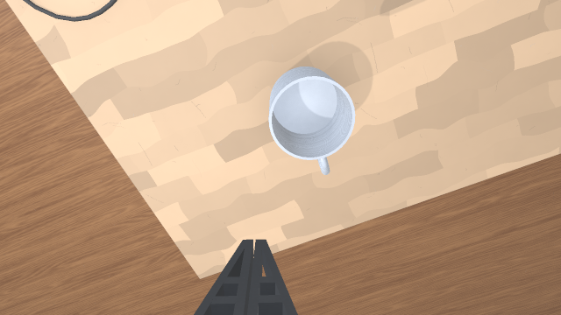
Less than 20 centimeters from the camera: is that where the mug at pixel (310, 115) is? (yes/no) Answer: no
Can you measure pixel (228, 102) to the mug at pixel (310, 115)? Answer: 10.7 centimeters
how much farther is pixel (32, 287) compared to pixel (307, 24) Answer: 94.8 centimeters
